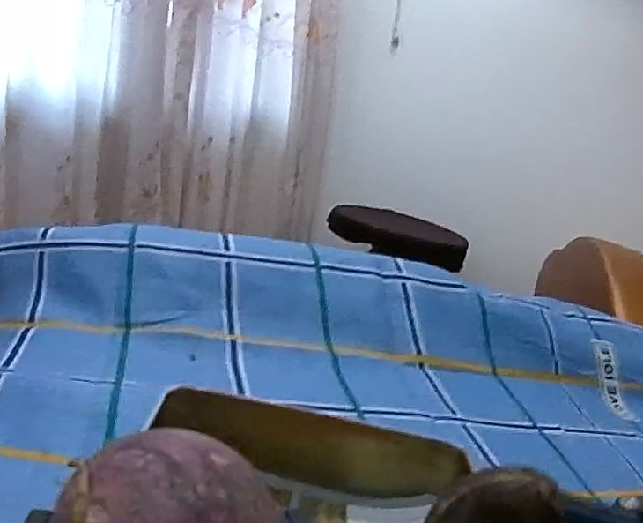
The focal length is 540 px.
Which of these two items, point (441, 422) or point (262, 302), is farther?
point (262, 302)

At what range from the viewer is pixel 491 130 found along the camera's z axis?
2.496m

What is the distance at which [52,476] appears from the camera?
212 mm

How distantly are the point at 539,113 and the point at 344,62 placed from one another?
0.972 m

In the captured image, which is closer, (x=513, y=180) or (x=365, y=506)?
(x=365, y=506)

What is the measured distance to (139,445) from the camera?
0.090m

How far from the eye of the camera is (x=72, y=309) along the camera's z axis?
382mm

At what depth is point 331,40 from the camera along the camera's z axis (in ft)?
7.976

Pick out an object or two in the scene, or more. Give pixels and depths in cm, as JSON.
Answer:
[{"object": "shallow metal tin", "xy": [315, 441], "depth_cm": 24.7}, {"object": "dark stool", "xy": [399, 235], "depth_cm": 215.7}, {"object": "blue checked tablecloth", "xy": [51, 313], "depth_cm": 37.3}]

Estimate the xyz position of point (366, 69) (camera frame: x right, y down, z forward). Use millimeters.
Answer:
(272, -963, 2597)

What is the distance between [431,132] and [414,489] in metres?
2.497

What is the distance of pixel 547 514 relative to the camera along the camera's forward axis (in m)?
0.120

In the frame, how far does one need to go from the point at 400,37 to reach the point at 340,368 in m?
2.481

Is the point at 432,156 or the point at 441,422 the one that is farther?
the point at 432,156

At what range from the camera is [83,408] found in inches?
10.72

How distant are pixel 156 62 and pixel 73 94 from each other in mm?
270

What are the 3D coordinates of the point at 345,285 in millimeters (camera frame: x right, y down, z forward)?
(20, 20, 458)

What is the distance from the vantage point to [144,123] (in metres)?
1.349
